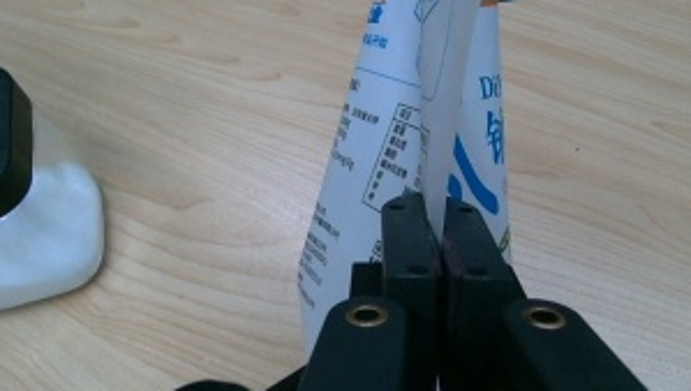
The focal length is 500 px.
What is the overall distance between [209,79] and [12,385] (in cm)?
19.5

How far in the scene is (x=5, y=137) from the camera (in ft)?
0.652

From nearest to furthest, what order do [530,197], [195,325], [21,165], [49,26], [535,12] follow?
1. [21,165]
2. [195,325]
3. [530,197]
4. [535,12]
5. [49,26]

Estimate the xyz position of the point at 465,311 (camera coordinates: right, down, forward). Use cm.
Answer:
(1.9, 1.8, 7.6)

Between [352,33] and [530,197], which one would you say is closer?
[530,197]

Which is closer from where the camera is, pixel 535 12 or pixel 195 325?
pixel 195 325

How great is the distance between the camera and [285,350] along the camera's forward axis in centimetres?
22.7

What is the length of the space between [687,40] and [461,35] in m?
0.312

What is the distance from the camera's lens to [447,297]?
0.080 metres

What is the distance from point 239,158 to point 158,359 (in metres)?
0.115

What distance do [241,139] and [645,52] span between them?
261 millimetres

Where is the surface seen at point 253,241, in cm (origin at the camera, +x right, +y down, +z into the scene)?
(-4.6, 2.4, 26.0)

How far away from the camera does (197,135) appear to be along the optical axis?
0.302 metres

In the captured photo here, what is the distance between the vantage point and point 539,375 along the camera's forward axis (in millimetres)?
58

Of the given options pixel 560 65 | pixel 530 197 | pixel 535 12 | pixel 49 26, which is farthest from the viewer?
pixel 49 26

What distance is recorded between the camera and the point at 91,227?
254mm

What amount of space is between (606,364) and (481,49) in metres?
0.072

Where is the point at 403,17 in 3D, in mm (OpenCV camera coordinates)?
(14, -43, 124)

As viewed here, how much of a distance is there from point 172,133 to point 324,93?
0.305 feet

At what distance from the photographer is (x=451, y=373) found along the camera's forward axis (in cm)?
7.9

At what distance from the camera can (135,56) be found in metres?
0.345

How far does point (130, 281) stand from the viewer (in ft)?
0.830

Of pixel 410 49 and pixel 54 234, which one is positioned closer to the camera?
pixel 410 49
